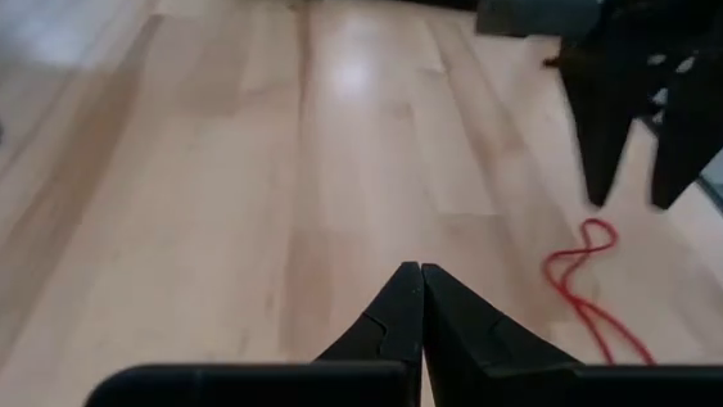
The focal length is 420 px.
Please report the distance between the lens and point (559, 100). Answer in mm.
401
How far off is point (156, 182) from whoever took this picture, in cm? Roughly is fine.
25
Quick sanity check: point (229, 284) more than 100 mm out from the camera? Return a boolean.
true
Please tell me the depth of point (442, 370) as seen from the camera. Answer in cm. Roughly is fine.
8
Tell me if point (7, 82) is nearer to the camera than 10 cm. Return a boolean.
false
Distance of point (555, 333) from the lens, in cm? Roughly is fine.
22
